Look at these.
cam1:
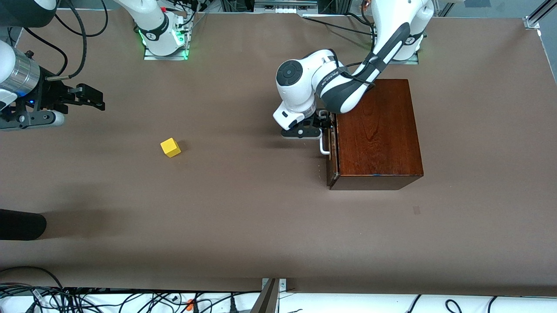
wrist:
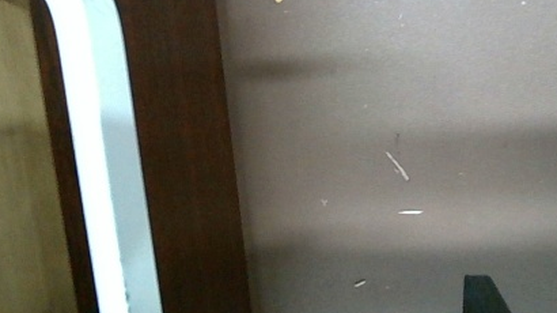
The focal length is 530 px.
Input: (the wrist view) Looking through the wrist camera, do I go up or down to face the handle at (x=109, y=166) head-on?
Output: Should be up.
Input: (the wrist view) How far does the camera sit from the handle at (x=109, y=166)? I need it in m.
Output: About 0.115 m from the camera.
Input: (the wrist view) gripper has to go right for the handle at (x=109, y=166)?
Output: no
